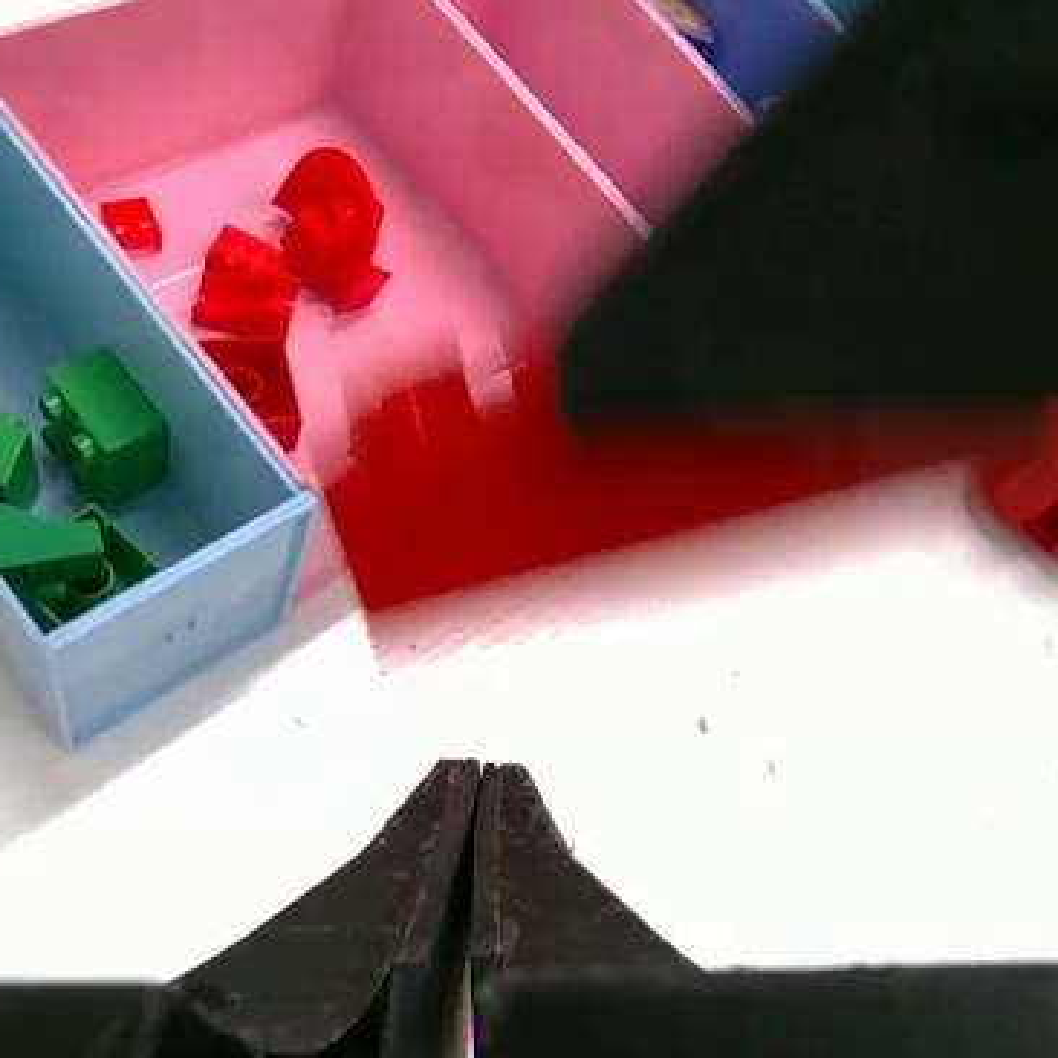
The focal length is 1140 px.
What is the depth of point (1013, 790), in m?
0.398
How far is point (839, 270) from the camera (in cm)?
8.0
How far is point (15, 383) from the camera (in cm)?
34.5
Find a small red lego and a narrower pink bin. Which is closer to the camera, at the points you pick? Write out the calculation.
Small red lego: at (330, 238), depth ≈ 37.2 cm
Narrower pink bin: at (614, 73), depth ≈ 42.0 cm
Depths: 37.2 < 42.0
Closer to the camera: small red lego
